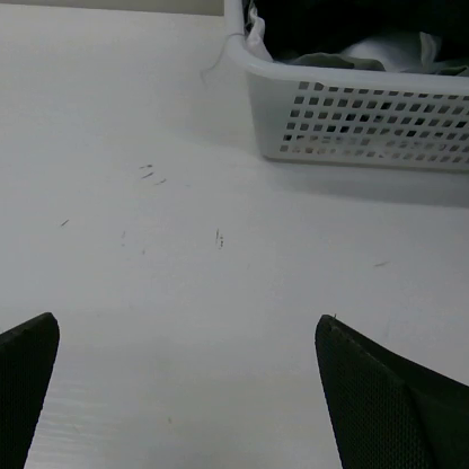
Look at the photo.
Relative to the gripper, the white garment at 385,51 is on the right.
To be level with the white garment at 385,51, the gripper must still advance 0.247 m.
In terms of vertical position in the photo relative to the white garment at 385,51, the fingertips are further down.
